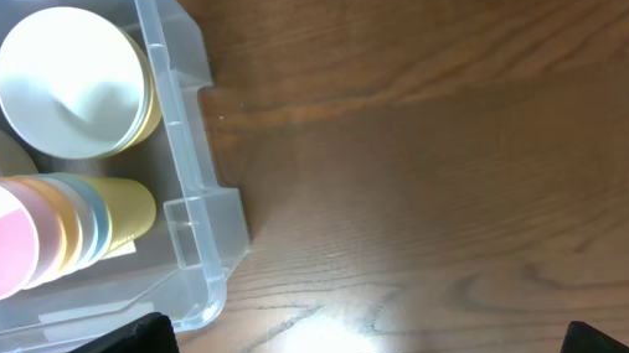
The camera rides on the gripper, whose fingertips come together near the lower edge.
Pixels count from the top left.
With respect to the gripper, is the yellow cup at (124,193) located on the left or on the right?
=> left
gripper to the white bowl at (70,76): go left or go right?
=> left
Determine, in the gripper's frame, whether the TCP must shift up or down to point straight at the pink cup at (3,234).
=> down
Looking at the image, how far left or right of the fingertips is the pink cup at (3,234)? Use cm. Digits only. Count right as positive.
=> -21.9
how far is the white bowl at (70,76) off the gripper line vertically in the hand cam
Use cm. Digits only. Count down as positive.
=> -2.9
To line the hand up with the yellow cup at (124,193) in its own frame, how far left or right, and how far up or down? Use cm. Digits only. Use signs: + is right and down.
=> -20.7, 6.4
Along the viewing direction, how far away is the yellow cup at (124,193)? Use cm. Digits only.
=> 34.6
